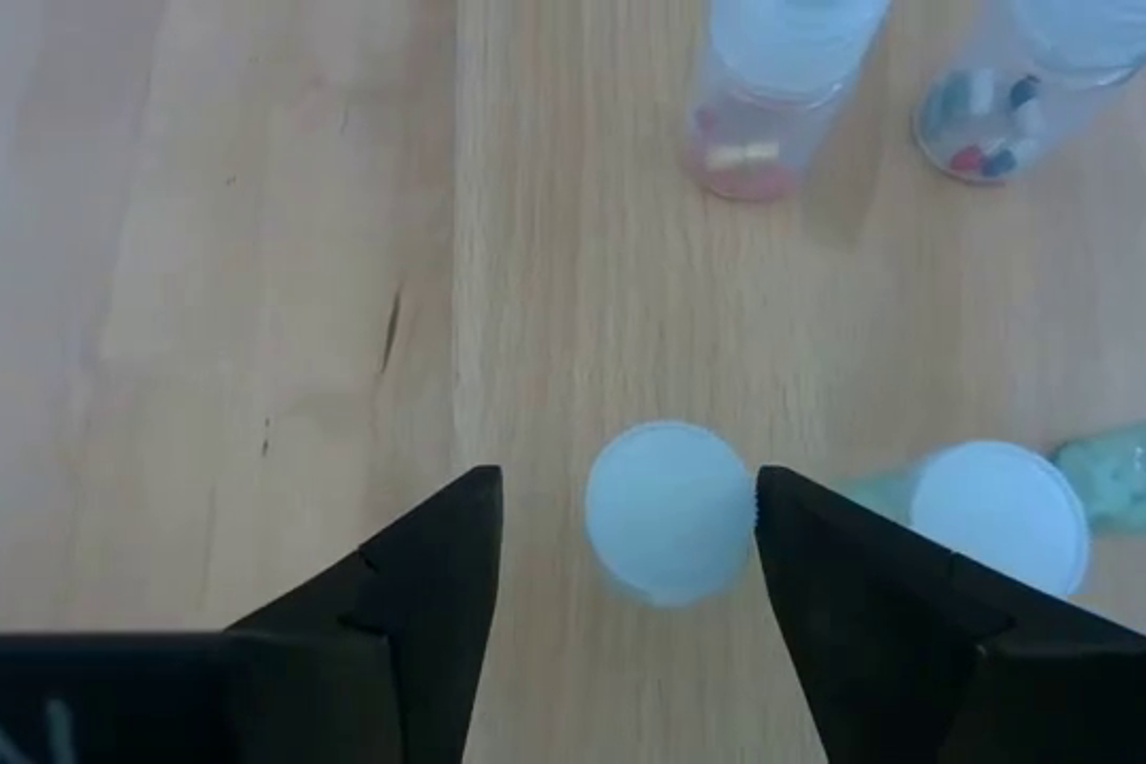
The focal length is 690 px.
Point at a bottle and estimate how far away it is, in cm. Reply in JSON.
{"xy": [782, 51], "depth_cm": 13.3}
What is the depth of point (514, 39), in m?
0.198
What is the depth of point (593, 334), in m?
0.178
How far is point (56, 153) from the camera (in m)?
0.247
